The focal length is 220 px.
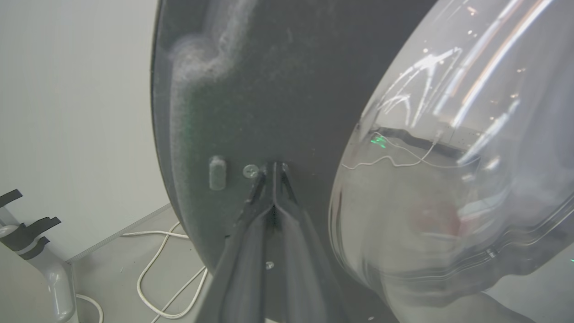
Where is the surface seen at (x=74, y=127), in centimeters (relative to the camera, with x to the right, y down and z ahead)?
(-53.3, -8.4, 53.2)

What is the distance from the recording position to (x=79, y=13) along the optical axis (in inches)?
17.41

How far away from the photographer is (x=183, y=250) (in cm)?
70.5

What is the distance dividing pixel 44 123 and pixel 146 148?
0.788ft

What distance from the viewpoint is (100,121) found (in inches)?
22.28

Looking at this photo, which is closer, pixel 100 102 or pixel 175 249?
pixel 100 102

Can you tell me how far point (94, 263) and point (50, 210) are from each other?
224mm

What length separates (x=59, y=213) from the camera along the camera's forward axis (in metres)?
0.592

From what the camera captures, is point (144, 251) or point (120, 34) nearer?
point (120, 34)

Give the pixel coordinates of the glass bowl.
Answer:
(450, 179)

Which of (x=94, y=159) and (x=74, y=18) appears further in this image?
(x=94, y=159)

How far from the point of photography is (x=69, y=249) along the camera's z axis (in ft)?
2.119

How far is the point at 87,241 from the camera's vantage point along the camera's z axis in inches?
26.69

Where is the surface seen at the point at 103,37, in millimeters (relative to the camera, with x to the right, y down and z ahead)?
(-430, -290, 491)

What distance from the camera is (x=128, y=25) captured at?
0.513 metres

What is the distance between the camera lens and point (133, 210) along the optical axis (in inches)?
29.18

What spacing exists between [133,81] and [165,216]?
0.497 m

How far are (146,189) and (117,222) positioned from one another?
0.138 metres
